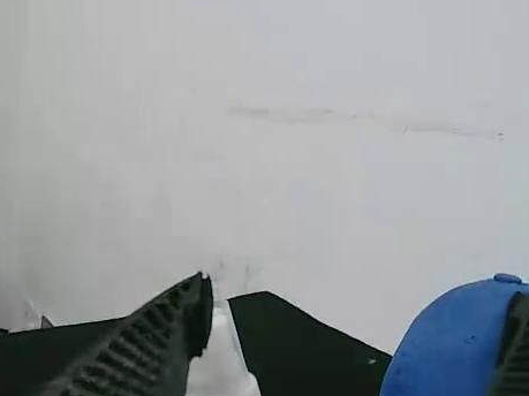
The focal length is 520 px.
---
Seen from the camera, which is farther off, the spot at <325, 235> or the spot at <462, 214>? The spot at <325, 235> is the farther one.
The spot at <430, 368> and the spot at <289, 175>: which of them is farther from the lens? The spot at <289, 175> sits farther back.
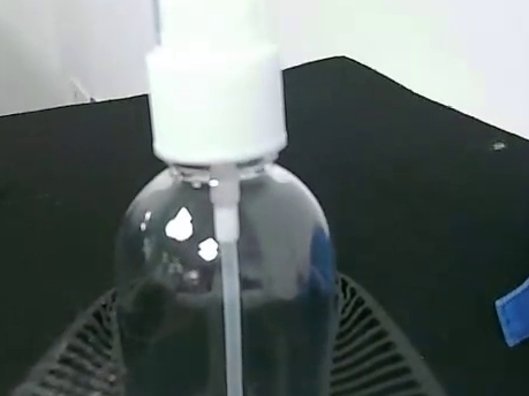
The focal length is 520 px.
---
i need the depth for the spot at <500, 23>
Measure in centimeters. Approximately 39.7 centimetres.
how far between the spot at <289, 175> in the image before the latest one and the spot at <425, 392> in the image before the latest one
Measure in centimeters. 38.6 centimetres or so.
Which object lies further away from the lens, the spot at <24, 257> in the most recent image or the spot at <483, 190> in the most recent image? The spot at <483, 190> in the most recent image is further away.
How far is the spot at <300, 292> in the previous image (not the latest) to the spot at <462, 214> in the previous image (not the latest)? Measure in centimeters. I get 23.0 centimetres.
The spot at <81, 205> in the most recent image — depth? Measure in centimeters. I'd estimate 23.0 centimetres.
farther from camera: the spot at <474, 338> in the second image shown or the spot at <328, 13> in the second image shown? The more distant is the spot at <328, 13> in the second image shown.
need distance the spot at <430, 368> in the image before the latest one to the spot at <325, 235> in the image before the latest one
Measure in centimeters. Somewhere around 32.8 centimetres.
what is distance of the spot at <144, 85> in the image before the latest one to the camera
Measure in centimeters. The depth is 82.9 centimetres.
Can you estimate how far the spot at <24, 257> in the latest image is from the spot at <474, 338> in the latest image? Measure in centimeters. About 17.7 centimetres apart.
